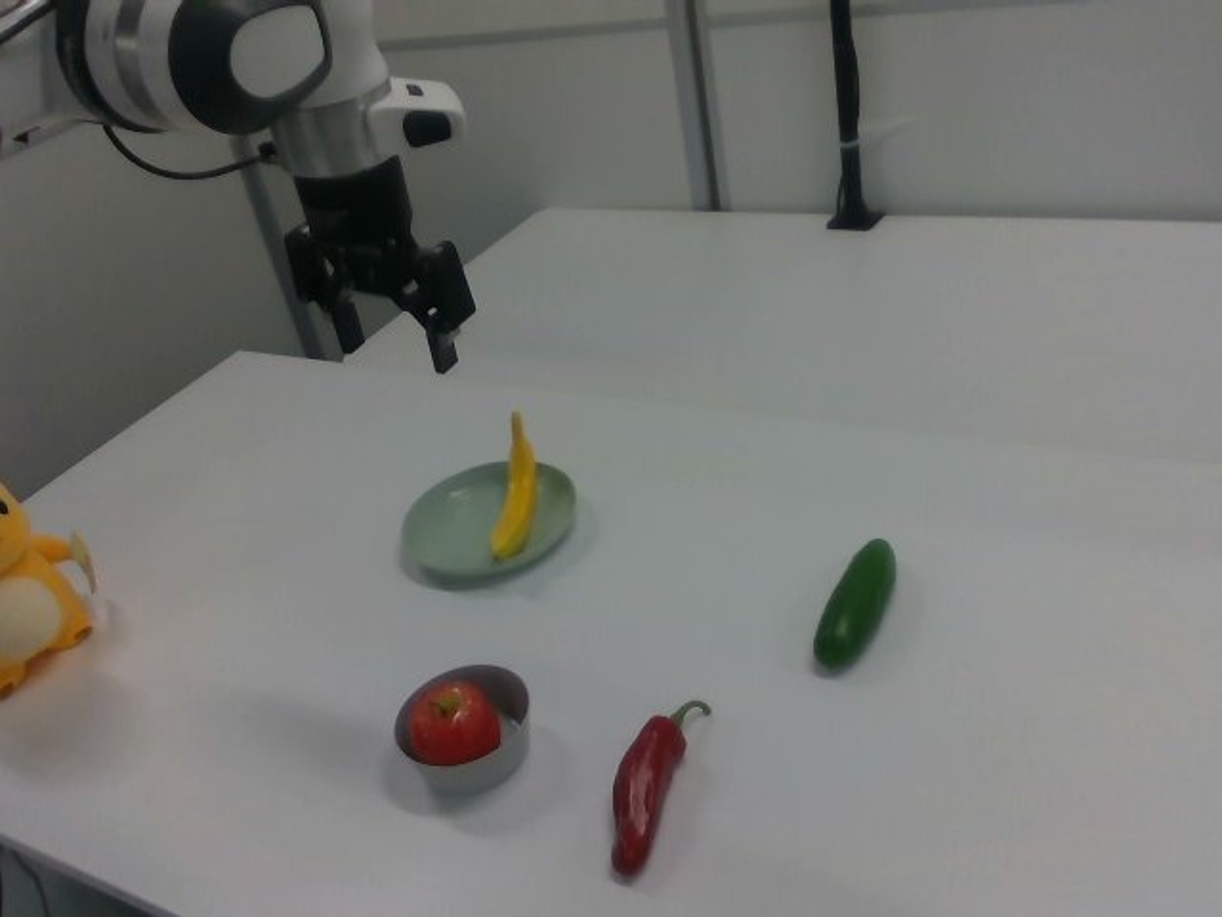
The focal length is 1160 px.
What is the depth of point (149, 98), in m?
0.67
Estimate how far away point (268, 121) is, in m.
0.70
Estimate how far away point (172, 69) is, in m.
0.65
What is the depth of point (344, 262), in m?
0.85
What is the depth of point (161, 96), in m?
0.67
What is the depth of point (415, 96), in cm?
79.0
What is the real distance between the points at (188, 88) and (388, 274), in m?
0.22
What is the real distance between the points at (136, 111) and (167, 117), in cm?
2.4
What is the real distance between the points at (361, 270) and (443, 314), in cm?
7.4
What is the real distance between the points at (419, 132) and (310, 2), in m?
0.12
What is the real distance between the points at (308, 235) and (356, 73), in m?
0.16
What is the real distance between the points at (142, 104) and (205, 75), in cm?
5.5
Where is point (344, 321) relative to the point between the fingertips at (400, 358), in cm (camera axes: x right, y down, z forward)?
-4.3, -2.9, -0.1
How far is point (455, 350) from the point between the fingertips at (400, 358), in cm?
5.7
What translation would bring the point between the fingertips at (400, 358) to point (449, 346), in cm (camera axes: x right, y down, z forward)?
4.5, -0.5, -4.0
